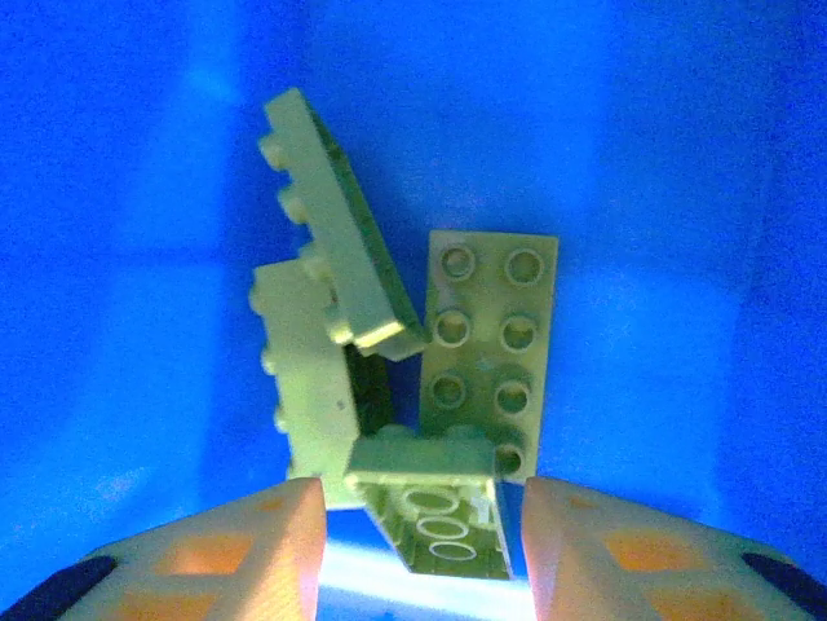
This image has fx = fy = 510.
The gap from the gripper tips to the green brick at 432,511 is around 24 mm.
